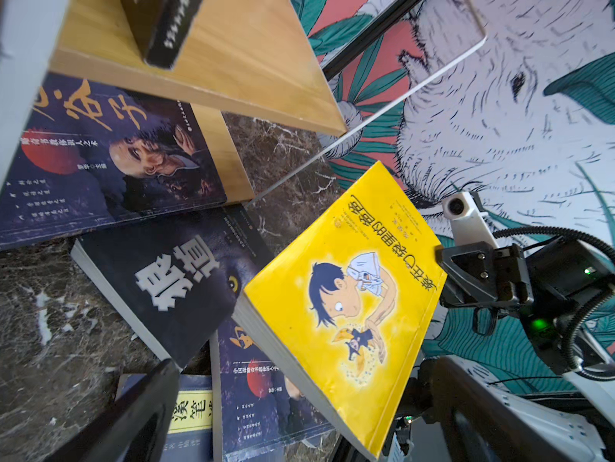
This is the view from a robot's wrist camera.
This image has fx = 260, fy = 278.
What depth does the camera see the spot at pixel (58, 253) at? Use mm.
227mm
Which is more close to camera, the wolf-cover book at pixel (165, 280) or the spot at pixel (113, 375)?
the spot at pixel (113, 375)
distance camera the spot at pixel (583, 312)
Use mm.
327mm
